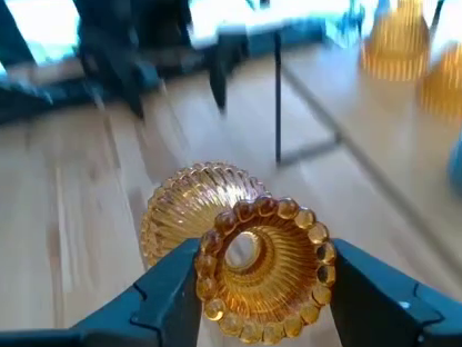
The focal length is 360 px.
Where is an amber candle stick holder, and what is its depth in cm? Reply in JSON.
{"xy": [263, 291], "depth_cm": 10.8}
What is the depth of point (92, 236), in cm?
43.1
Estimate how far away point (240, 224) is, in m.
0.097
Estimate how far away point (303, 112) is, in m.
0.556
